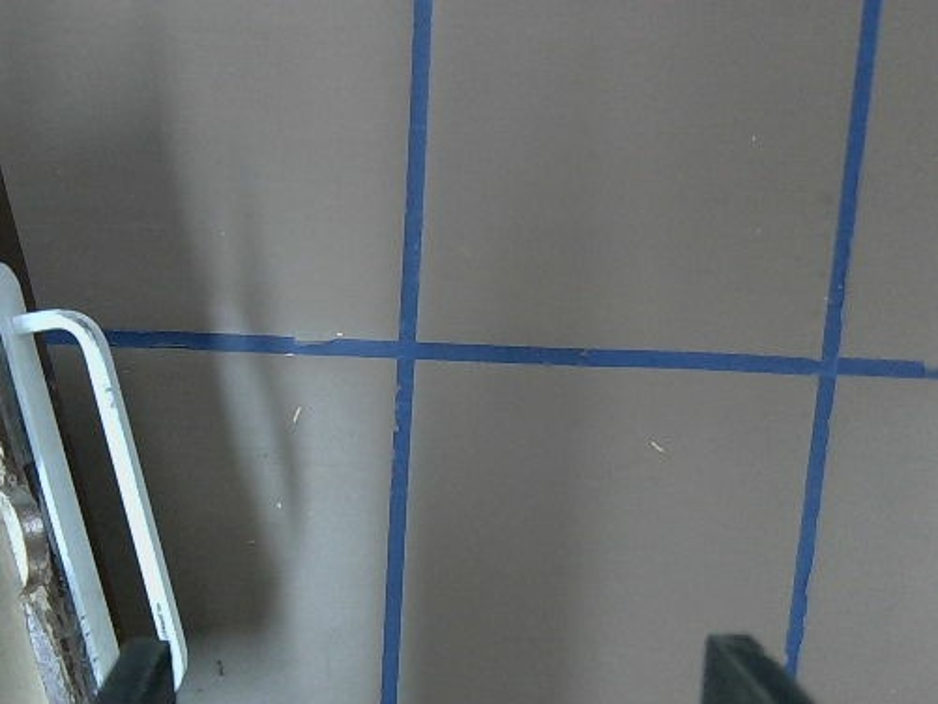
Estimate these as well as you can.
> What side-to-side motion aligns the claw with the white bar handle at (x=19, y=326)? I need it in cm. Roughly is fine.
15 cm left or so.
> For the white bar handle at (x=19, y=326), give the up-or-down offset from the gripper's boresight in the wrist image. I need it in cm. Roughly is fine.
Approximately 5 cm up.
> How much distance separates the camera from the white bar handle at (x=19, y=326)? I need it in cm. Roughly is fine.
Roughly 33 cm.
